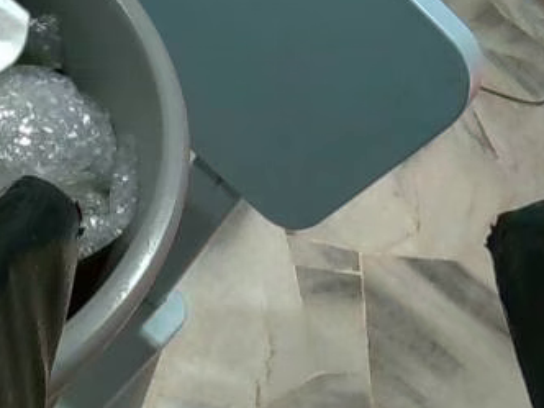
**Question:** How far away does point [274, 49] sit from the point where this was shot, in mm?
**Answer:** 409 mm

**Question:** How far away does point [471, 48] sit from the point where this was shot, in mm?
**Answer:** 370 mm

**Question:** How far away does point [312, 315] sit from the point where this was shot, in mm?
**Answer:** 1060 mm

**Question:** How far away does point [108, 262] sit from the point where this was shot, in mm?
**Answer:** 282 mm

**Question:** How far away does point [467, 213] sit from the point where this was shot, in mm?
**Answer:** 1345 mm

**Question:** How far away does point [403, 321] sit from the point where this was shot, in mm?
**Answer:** 1131 mm

